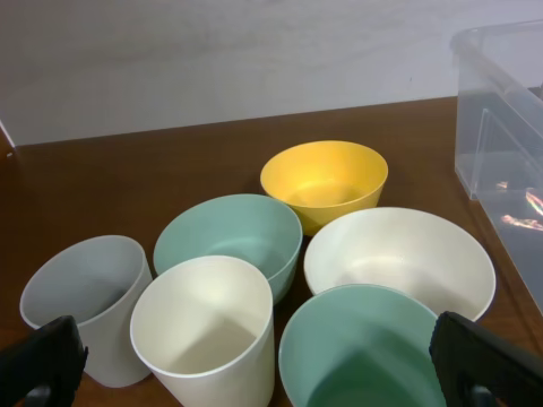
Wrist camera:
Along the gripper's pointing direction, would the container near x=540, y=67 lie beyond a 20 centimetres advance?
yes

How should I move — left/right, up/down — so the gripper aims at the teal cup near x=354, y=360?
The horizontal and vertical correction to target the teal cup near x=354, y=360 is 5.5 centimetres right and 10.2 centimetres down.

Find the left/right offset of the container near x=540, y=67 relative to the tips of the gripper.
Taken left-right from the claw, the container near x=540, y=67 is located 26.4 centimetres right.

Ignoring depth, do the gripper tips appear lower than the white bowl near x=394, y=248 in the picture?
Yes.

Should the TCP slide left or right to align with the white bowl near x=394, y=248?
In this image, the white bowl near x=394, y=248 sits on the gripper's right.

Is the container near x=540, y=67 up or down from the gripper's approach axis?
In the gripper's frame, pointing straight at the container near x=540, y=67 requires the gripper to move up.

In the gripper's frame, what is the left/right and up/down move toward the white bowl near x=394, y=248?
The alignment correction needed for the white bowl near x=394, y=248 in the end effector's frame is 10.7 centimetres right and 8.9 centimetres down.

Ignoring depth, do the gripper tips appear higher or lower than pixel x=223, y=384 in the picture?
The gripper tips are higher in the picture.

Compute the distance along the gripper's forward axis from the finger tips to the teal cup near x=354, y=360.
The along-axis distance from the fingertips to the teal cup near x=354, y=360 works out to 8.1 centimetres.

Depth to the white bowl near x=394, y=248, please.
Looking through the camera, the white bowl near x=394, y=248 is about 29.5 centimetres away.

